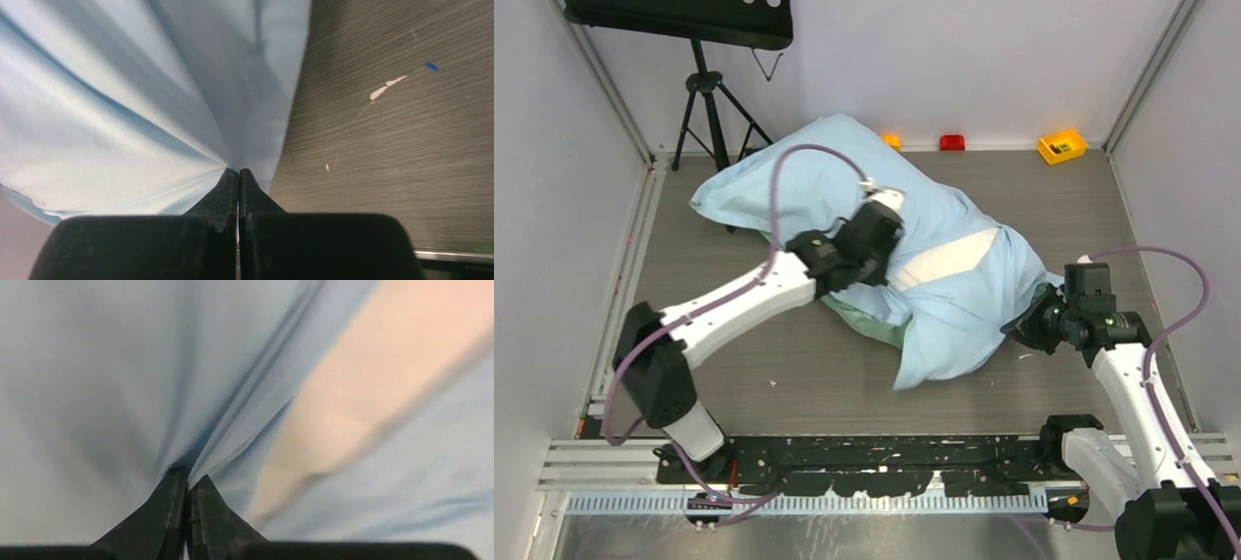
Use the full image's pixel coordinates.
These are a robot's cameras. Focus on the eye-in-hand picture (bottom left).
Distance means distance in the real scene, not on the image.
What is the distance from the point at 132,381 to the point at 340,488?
4.50 inches

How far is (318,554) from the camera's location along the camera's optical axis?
0.04 m

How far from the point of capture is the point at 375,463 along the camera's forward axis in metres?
0.22

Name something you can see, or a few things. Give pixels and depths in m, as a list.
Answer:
- pillow (404,339): 0.206 m
- pillowcase (24,339): 0.163 m

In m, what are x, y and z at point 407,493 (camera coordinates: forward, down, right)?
(0.231, 0.039, 0.083)

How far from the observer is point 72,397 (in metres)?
0.18

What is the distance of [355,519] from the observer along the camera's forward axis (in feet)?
0.74

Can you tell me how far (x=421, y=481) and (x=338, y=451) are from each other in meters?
0.05

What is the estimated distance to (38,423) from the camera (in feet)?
0.59

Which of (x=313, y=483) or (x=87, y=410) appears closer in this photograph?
(x=87, y=410)

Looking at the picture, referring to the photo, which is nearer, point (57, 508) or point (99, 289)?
point (99, 289)

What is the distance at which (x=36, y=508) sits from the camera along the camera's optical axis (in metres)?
0.20

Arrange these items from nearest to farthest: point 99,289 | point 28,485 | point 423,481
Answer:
point 99,289
point 28,485
point 423,481

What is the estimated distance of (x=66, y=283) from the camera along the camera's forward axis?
0.15 metres

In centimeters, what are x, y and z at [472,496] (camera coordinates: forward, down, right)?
(23.9, 4.1, 11.8)

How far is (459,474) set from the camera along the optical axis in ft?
0.77

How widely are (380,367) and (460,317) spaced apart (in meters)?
0.04
